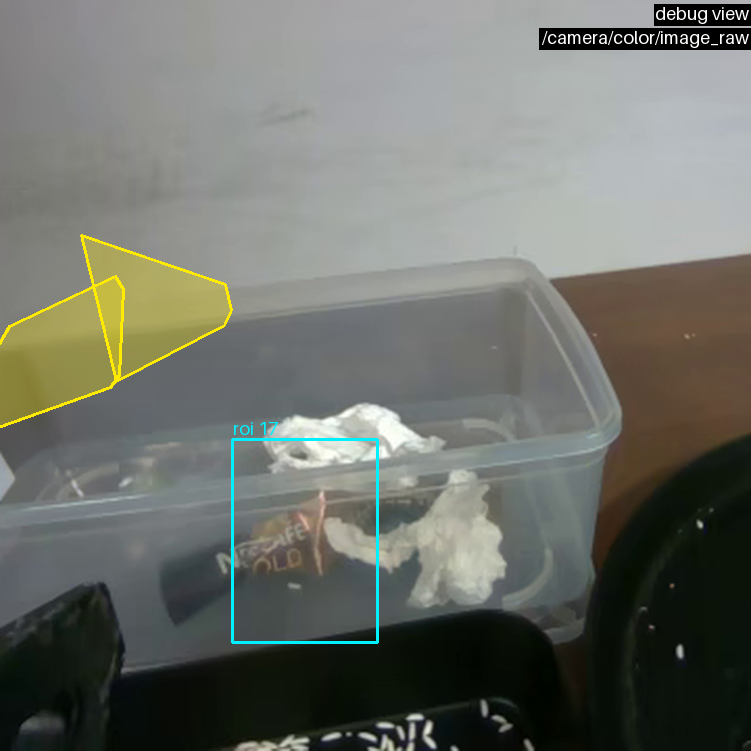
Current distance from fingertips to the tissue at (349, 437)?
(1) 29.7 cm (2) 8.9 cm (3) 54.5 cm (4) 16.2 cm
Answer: 1
